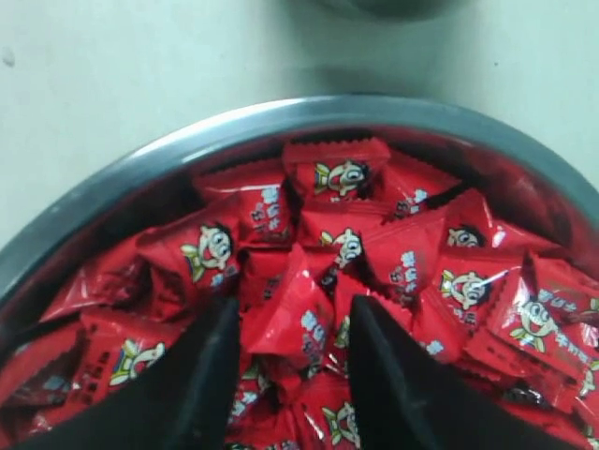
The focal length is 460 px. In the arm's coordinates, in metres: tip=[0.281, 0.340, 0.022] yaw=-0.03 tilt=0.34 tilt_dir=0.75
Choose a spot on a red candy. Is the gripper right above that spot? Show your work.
Red candy: at (325, 171)
Spot straight below the gripper: (296, 327)
Offset right in the picture ≈ 0.011 m
Offset up in the picture ≈ 0.040 m
Picture right, in the arm's axes = (cos(yaw), sin(yaw)) = (cos(-0.03), sin(-0.03)) = (1.000, -0.030)
Picture up, in the arm's axes = (-sin(yaw), cos(yaw)) = (0.030, 1.000)
Move = offset right * picture right + offset up * picture up = 0.011 * (1.000, -0.030) + 0.040 * (0.030, 1.000) = (0.012, 0.040) m
Goal = tip + move = (0.281, 0.340) + (0.012, 0.040) = (0.293, 0.380) m
Length of the move = sqrt(0.012^2 + 0.040^2) = 0.042 m
Lined up (within 0.02 m)? 0.042 >= 0.02, so no
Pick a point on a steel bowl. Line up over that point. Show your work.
Steel bowl: at (531, 187)
Spot straight below the gripper: (296, 327)
Offset right in the picture ≈ 0.075 m
Offset up in the picture ≈ 0.036 m
Picture right, in the arm's axes = (cos(yaw), sin(yaw)) = (cos(-0.03), sin(-0.03)) = (1.000, -0.030)
Picture up, in the arm's axes = (-sin(yaw), cos(yaw)) = (0.030, 1.000)
Move = offset right * picture right + offset up * picture up = 0.075 * (1.000, -0.030) + 0.036 * (0.030, 1.000) = (0.076, 0.034) m
Goal = tip + move = (0.281, 0.340) + (0.076, 0.034) = (0.357, 0.374) m
Length of the move = sqrt(0.076^2 + 0.034^2) = 0.083 m
Already lined up (within 0.02 m)? 0.083 >= 0.02, so no
